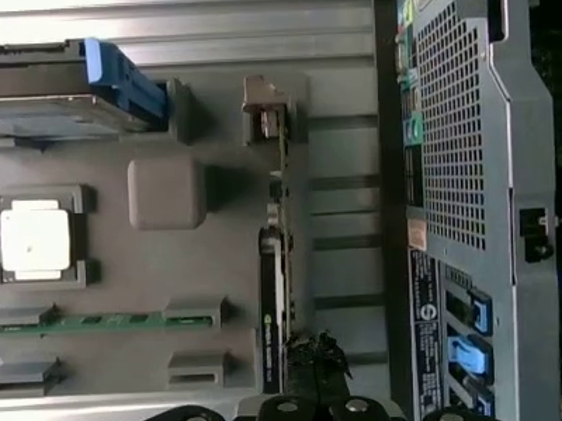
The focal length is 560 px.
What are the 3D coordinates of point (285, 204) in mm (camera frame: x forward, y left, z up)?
(284, -3, 3)

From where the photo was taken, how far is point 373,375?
373 millimetres

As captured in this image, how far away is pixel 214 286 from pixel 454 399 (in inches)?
6.59

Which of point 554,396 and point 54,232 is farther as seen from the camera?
point 54,232

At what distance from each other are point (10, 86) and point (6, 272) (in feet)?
0.585

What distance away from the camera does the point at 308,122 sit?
1.199 feet

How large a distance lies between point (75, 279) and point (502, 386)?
10.02 inches

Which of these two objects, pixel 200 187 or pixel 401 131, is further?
pixel 401 131

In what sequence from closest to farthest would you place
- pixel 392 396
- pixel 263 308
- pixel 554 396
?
pixel 554 396
pixel 263 308
pixel 392 396

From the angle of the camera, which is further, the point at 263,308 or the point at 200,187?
the point at 263,308

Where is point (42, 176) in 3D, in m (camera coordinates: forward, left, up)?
(0.356, 0.153, 0.022)

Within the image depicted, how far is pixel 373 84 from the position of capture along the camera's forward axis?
0.364m

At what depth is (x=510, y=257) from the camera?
0.203 m

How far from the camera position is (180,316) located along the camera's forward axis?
340 mm

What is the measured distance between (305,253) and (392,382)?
10.2cm

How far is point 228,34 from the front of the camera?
1.181 ft

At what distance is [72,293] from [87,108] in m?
0.172

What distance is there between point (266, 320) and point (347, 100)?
0.520ft

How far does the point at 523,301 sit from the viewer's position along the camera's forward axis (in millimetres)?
202

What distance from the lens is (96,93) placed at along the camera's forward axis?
0.210m

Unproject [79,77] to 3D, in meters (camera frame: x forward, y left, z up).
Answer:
(0.207, 0.076, 0.050)

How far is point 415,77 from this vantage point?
31.6 centimetres

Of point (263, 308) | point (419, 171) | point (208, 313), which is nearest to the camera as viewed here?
point (263, 308)
